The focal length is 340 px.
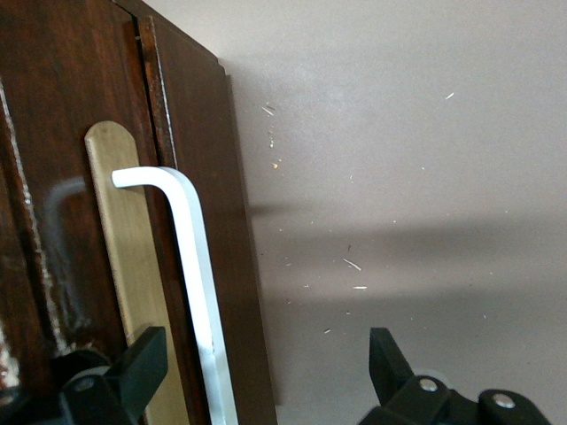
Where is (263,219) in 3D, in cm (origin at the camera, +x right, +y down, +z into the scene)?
(-1.9, 0.2, 29.2)

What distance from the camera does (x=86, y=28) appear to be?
136 millimetres

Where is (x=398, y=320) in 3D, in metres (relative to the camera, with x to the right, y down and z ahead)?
(0.093, 0.086, 0.284)

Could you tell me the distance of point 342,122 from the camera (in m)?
0.267

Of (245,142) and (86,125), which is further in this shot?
(245,142)

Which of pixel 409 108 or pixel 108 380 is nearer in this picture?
pixel 108 380

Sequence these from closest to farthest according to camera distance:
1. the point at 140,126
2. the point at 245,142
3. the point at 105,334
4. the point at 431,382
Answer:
the point at 431,382
the point at 105,334
the point at 140,126
the point at 245,142

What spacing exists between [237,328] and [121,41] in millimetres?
186

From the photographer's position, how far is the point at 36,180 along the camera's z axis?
11.0 cm

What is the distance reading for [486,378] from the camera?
27.8cm

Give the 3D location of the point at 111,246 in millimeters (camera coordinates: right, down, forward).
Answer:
(-69, 12, 134)

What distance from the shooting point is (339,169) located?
27.3 centimetres

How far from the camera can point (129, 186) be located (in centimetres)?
14.0

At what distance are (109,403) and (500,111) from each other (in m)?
0.282

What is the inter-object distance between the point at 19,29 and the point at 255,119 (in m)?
0.181

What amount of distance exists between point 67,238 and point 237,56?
21.0 centimetres

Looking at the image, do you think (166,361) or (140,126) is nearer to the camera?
(166,361)

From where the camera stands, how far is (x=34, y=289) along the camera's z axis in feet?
0.356

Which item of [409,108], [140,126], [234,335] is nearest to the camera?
[140,126]

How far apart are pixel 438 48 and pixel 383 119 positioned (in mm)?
62

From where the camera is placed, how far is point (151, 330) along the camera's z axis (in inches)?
5.47

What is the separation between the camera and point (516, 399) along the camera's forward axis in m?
0.093

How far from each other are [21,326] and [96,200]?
0.049 m
